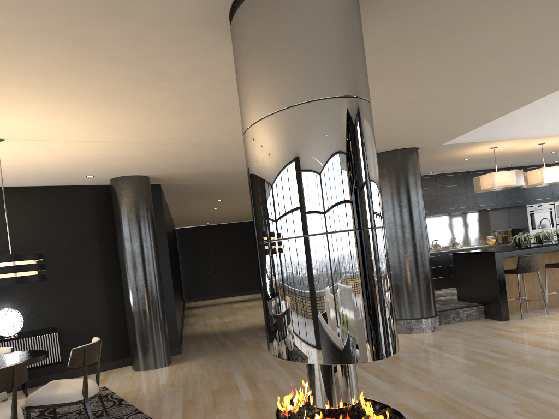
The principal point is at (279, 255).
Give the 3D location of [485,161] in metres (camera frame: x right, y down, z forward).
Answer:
(4.07, -1.85, 9.51)

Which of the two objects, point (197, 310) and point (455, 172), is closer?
point (455, 172)

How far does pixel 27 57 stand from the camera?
9.27ft

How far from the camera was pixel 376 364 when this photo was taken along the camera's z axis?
18.4 feet

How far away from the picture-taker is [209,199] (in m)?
10.4

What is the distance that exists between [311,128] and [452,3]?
1.38 m

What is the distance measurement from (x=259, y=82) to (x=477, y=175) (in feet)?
31.3

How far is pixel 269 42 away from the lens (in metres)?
2.24

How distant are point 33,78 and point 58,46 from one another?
52 centimetres

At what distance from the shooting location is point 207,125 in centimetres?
468

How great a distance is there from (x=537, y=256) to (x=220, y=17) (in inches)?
253

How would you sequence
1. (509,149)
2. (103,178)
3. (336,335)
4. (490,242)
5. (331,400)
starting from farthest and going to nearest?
(490,242) → (509,149) → (103,178) → (331,400) → (336,335)

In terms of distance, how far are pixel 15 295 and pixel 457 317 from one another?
6474mm

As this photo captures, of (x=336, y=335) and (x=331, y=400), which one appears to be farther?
(x=331, y=400)

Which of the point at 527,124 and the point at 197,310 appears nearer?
the point at 527,124

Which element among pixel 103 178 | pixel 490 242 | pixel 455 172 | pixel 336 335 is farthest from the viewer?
pixel 490 242

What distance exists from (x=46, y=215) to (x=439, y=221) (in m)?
8.32

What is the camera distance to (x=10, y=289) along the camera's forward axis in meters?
6.45

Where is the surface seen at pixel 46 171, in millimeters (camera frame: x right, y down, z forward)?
(-2844, -1025, 5873)

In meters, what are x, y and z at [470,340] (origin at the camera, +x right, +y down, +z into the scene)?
(2.50, 1.10, 6.29)

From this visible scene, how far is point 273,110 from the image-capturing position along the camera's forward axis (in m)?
2.26

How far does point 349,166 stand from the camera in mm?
2137

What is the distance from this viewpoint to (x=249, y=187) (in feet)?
8.54
